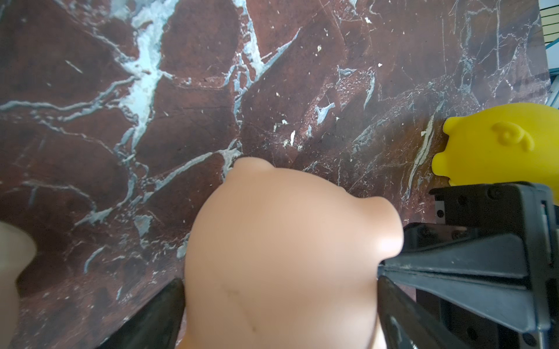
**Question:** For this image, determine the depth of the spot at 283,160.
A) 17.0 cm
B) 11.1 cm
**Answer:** A)

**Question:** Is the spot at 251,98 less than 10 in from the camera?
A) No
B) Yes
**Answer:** B)

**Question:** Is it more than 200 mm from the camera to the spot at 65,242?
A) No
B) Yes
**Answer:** A)

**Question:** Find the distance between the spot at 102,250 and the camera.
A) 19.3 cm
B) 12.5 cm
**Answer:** B)

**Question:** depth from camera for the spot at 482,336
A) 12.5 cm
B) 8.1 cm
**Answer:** A)

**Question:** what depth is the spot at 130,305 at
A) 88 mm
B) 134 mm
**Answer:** B)

